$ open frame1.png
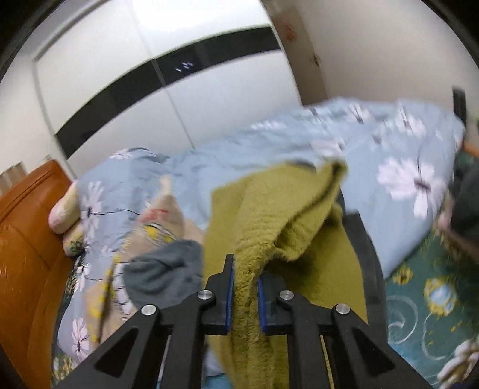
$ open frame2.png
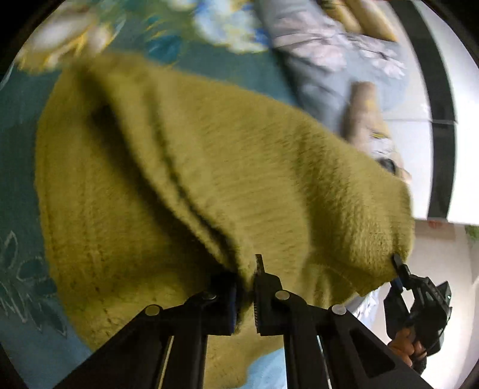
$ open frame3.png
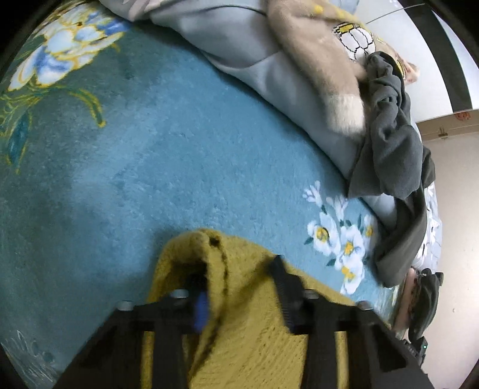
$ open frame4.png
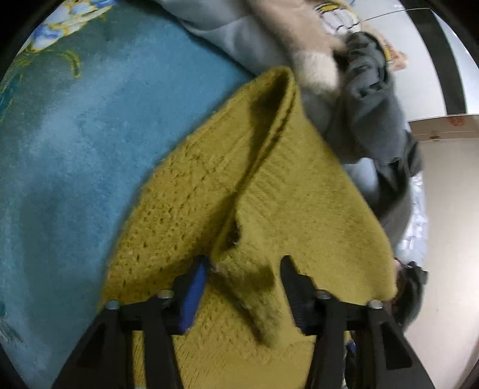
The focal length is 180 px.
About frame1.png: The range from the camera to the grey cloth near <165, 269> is 0.267 metres.
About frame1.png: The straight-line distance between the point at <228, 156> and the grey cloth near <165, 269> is 0.597 metres.
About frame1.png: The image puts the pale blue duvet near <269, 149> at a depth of 0.689 metres.
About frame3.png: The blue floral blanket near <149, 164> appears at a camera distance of 0.114 metres.
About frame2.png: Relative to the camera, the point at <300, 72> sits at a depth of 0.165 metres.
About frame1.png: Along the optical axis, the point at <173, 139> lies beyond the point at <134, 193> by 0.601 metres.
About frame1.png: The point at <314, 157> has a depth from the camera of 0.519 metres.
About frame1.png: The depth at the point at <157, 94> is 1.021 metres.
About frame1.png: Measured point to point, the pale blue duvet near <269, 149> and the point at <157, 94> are 0.975 metres apart.
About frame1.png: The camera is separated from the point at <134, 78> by 0.899 metres.
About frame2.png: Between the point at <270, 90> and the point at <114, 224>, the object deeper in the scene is the point at <270, 90>.
